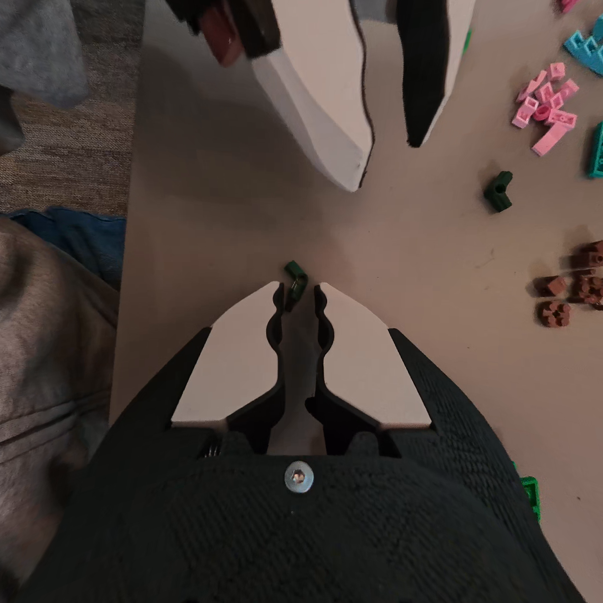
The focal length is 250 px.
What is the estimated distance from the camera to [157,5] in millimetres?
150

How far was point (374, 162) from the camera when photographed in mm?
152

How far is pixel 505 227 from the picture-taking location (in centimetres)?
15.3

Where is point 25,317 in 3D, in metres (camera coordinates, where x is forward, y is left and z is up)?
(0.145, 0.158, -0.009)

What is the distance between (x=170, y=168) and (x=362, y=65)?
0.123 meters

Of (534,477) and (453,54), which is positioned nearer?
(453,54)

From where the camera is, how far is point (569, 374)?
151mm

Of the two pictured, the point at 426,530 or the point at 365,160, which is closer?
the point at 426,530

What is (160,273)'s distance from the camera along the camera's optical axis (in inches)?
5.79

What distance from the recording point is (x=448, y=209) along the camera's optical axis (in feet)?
0.499

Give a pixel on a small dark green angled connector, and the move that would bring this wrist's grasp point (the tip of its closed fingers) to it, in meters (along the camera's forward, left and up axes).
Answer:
[295, 284], offset (-0.001, 0.003, 0.002)

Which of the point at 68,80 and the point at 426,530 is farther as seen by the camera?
the point at 68,80

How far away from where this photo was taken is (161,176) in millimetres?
149

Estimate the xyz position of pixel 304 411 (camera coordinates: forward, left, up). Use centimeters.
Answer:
(14.7, -0.2, -6.4)

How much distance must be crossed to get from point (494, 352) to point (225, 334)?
156mm

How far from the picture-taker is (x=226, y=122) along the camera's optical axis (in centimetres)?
15.0

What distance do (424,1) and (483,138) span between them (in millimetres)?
107

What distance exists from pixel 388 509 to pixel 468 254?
15.1 cm
